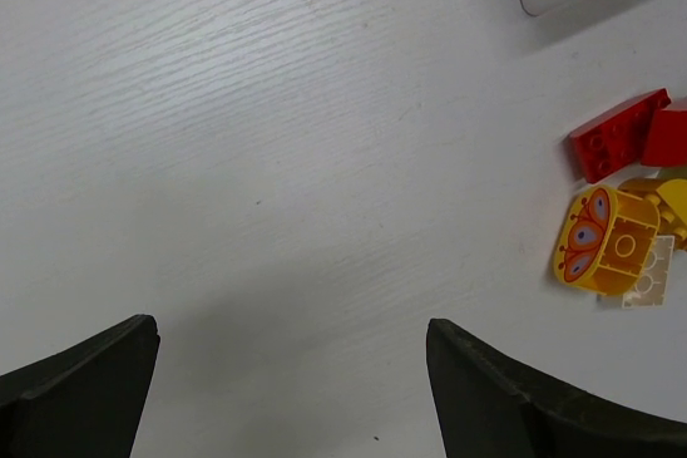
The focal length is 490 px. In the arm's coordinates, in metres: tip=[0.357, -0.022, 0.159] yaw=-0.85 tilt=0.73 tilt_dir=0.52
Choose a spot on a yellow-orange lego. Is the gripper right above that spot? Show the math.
Yellow-orange lego: pixel (609, 231)
Spot straight below the gripper: (256, 260)
Gap right in the picture ≈ 0.199 m
Gap up in the picture ≈ 0.019 m
Picture right, in the arm's axes = (cos(yaw), sin(yaw)) = (cos(-0.85), sin(-0.85)) = (0.660, -0.751)
Picture up, in the arm's axes = (-sin(yaw), cos(yaw)) = (0.751, 0.660)
Move = gap right · picture right + gap up · picture up = 0.199 · (0.660, -0.751) + 0.019 · (0.751, 0.660) = (0.146, -0.137) m
Target = tip + move = (0.357, -0.022) + (0.146, -0.137) = (0.503, -0.159) m
Length of the move = √(0.146² + (-0.137)²) = 0.200 m
Lined up (within 0.02 m)? 0.200 ≥ 0.02, so no
